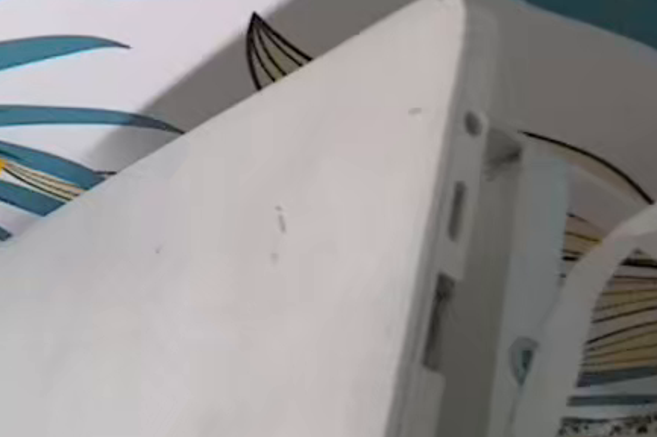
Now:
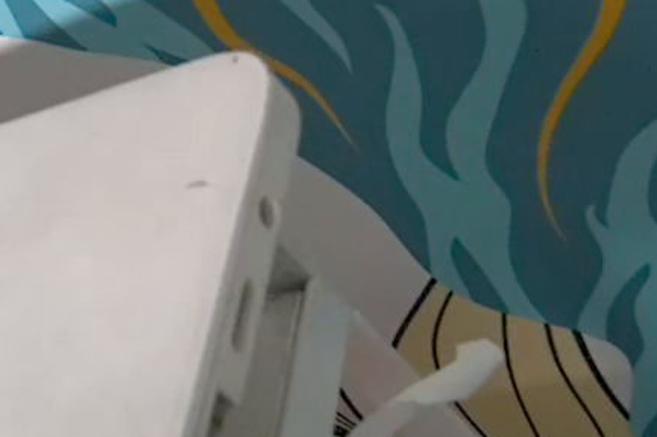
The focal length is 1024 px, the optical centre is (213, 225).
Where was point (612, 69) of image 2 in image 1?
out of view
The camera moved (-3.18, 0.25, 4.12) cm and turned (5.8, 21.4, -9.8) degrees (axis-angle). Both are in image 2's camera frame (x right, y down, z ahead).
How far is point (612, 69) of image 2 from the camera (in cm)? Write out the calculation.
In image 1: out of view, so can't triangulate
Estimated depth ~ 25.2 cm
